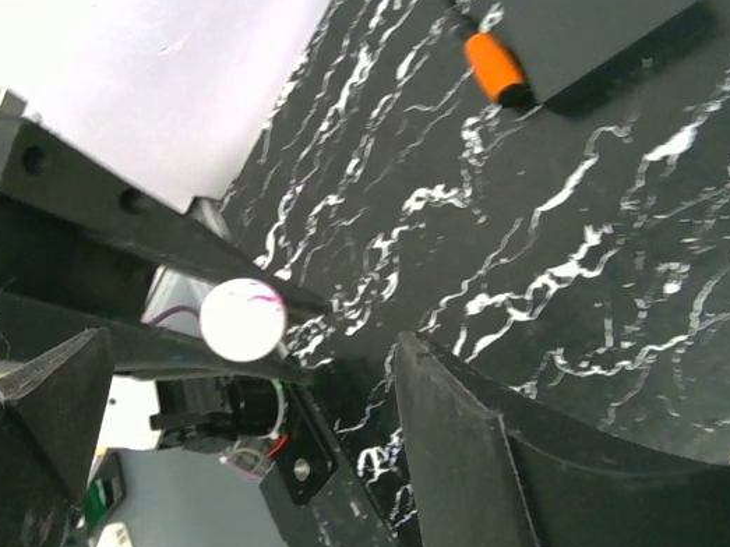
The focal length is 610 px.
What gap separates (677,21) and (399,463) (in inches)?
14.19

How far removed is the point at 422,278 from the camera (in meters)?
0.507

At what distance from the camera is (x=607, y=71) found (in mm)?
403

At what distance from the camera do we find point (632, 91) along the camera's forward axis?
405mm

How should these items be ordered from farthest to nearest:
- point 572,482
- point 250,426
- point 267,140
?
1. point 267,140
2. point 250,426
3. point 572,482

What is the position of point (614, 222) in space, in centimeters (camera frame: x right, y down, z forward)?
(15.5, -3.2, 40.4)

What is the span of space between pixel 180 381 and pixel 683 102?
1.370ft

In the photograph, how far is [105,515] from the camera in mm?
878

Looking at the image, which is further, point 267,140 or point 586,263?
point 267,140

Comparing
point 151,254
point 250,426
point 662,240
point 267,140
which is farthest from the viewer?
point 267,140

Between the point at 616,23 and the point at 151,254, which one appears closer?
the point at 151,254

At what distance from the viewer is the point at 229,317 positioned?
142 millimetres

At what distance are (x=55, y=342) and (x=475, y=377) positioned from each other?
0.413ft

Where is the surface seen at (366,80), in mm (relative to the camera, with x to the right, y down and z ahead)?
(0, -184, 578)

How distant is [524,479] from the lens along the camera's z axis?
75mm

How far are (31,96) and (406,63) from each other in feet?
1.239

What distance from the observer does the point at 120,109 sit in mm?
636

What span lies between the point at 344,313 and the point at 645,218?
267 millimetres

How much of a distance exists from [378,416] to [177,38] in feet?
1.432

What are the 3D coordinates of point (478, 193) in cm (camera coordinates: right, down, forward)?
(8.4, -6.1, 47.8)

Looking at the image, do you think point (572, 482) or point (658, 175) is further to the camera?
point (658, 175)

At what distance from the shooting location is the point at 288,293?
20.7cm

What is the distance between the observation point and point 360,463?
0.531 metres
